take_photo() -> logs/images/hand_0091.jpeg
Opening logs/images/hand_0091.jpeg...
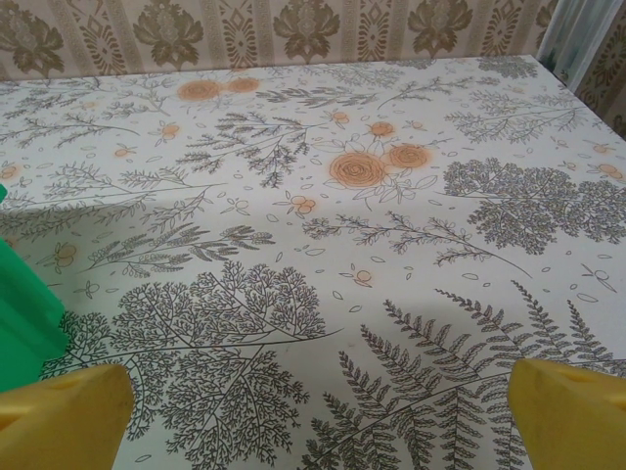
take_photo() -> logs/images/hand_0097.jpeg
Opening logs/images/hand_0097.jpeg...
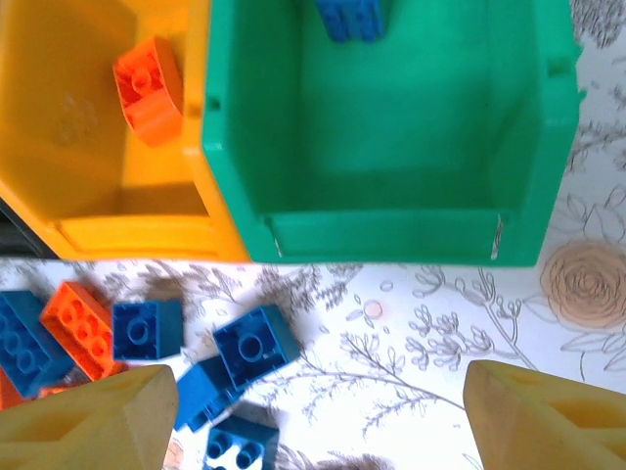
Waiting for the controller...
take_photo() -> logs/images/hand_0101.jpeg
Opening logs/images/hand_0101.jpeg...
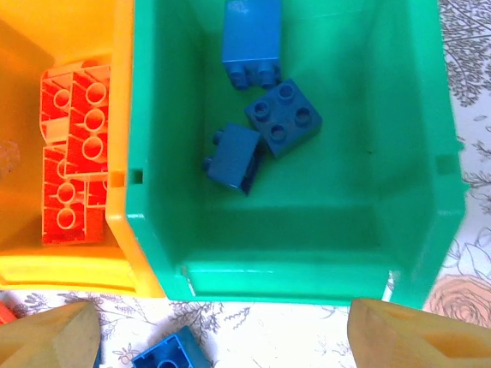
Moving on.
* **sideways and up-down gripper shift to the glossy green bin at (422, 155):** Right by 70 millimeters, up by 33 millimeters.
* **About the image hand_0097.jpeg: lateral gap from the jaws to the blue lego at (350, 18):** Right by 18 millimeters.
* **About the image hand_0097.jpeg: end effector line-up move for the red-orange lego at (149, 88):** Left by 97 millimeters, up by 55 millimeters.
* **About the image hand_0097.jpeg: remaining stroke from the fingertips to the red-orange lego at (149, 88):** 168 millimeters.
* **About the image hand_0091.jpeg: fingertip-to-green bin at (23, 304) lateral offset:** Left by 120 millimeters.
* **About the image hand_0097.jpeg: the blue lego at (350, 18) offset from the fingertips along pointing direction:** 152 millimeters.
